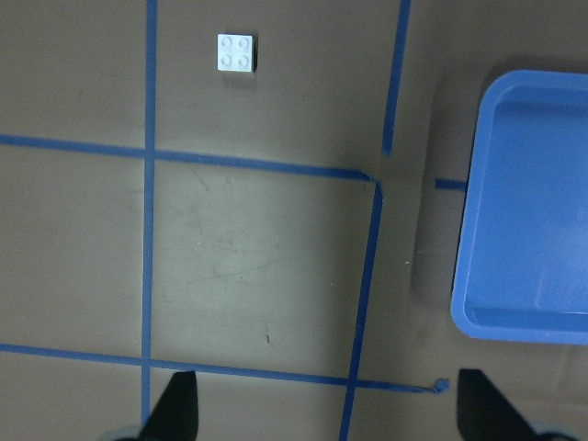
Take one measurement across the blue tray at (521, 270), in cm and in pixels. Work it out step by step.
Real size ≈ 27.4 cm
Edge pixels: (519, 71), (519, 340)
Size in the image = 340 − 71 = 269 px
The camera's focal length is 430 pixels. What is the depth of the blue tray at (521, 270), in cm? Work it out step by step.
Distance from the camera = focal length × real size ÷ size in the image = 430 × 27.4 ÷ 269 = 43.8 cm
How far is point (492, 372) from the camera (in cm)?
49.6
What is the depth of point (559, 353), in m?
0.489
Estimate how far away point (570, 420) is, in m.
0.508
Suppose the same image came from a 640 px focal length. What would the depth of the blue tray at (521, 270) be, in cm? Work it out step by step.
Distance from the camera = focal length × real size ÷ size in the image = 640 × 27.4 ÷ 269 = 65.2 cm
